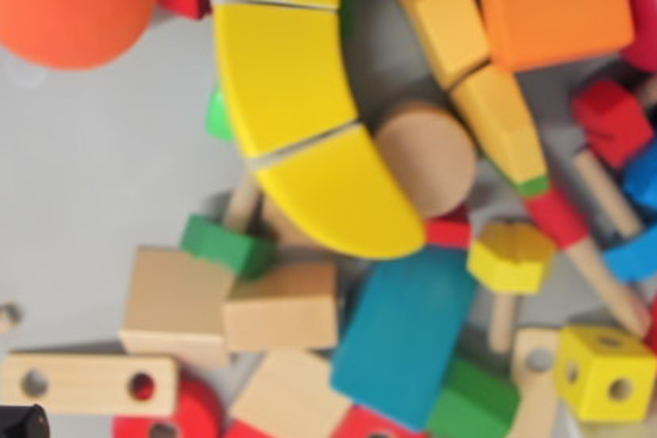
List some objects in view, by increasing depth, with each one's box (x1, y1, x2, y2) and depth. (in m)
red cube with holes: [571, 81, 654, 168], 0.317 m
blue wooden toy piece: [332, 248, 476, 432], 0.330 m
yellow cube with holes: [467, 222, 555, 295], 0.336 m
red cube with holes: [524, 184, 589, 249], 0.342 m

